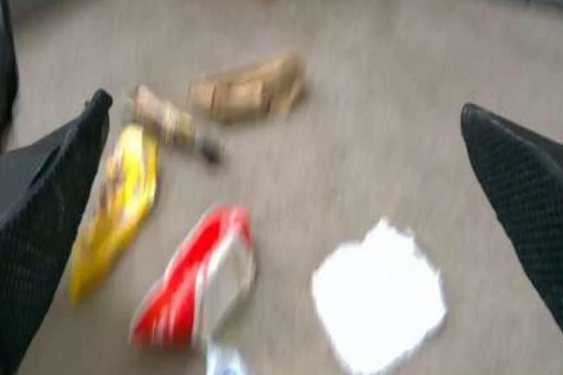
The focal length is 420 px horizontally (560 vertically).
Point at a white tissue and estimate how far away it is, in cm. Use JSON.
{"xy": [378, 299], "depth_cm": 42.8}
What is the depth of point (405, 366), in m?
0.392
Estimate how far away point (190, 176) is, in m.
0.566
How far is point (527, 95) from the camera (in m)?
0.686
